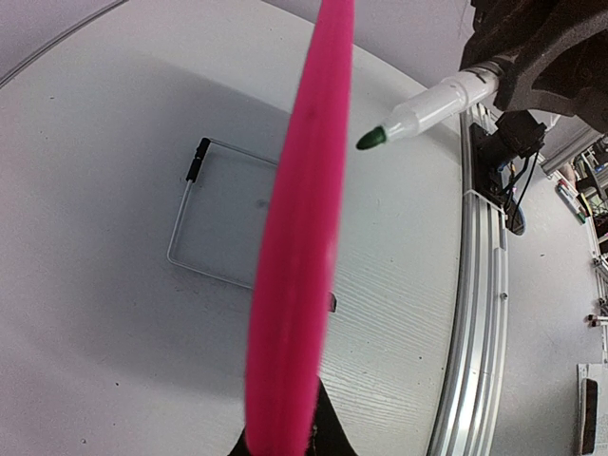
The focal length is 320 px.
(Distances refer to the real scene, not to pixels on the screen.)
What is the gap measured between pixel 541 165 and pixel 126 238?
91.4 cm

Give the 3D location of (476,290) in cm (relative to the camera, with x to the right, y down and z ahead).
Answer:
(25.1, 9.5, 39.5)

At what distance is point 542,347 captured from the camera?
39.9 cm

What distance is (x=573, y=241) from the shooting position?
58.2cm

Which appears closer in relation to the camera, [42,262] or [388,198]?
[42,262]

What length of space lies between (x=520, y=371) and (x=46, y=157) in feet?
2.250

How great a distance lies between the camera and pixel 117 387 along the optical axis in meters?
0.225

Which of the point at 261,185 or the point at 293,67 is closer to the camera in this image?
the point at 261,185

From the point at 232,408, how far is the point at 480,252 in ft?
1.304

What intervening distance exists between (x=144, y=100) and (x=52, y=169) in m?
0.148

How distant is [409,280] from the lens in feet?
1.235

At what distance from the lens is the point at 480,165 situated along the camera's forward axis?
527mm

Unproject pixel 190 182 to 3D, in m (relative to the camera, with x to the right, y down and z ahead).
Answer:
(-0.113, -0.042, 0.334)

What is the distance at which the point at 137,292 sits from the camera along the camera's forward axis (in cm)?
26.9

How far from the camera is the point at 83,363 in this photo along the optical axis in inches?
8.76

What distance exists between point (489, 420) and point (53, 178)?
0.593 m

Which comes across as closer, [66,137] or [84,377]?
[84,377]

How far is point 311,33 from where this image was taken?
56.5cm

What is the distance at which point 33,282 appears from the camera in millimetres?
234

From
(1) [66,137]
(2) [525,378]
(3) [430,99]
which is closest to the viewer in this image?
(3) [430,99]

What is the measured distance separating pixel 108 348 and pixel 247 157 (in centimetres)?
25.7

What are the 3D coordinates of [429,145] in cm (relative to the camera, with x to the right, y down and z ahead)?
(23.3, -13.3, 52.0)

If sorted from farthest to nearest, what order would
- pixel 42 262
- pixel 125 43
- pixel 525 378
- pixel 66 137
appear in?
pixel 125 43
pixel 525 378
pixel 66 137
pixel 42 262
